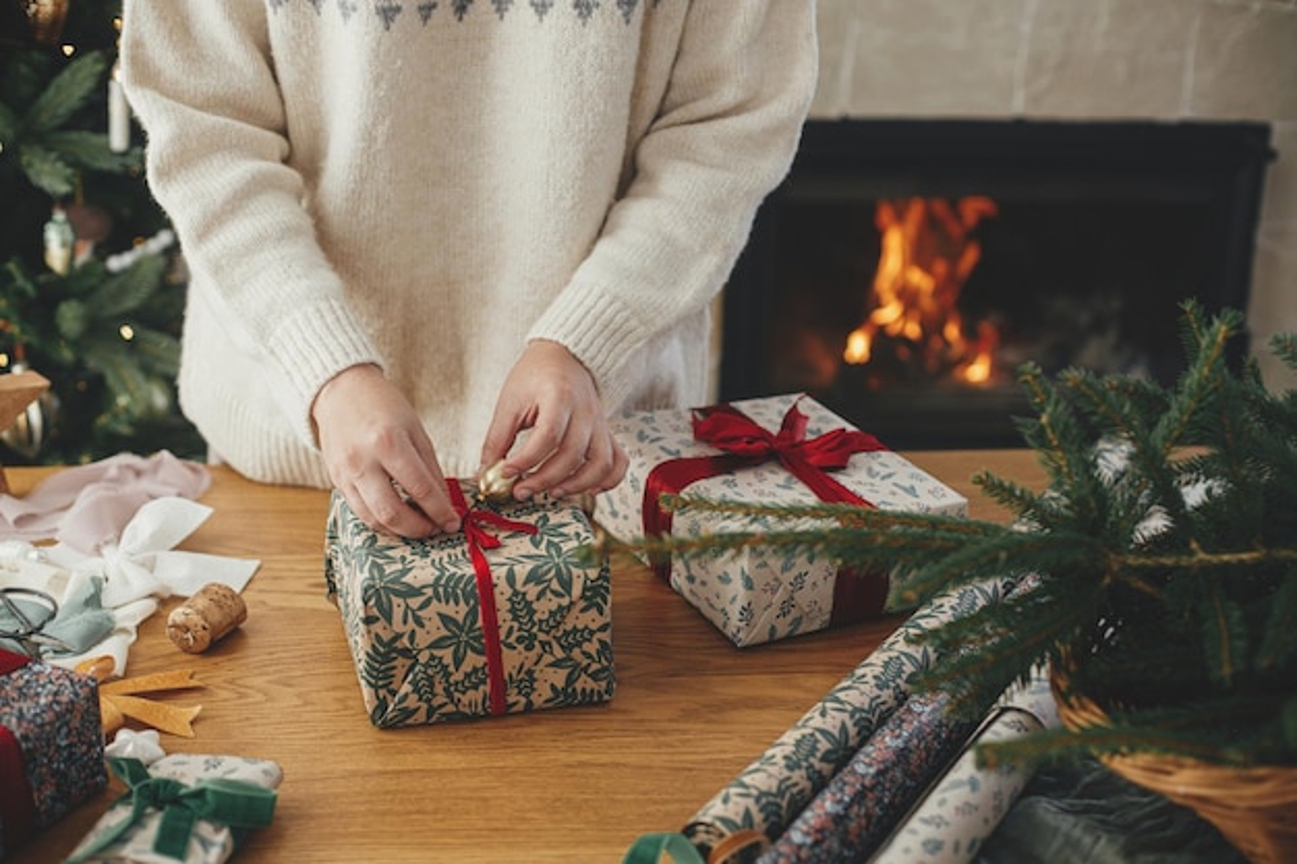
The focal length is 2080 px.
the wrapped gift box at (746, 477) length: 26 cm.
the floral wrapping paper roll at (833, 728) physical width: 4 cm.
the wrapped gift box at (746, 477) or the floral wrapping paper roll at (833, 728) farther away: The wrapped gift box.
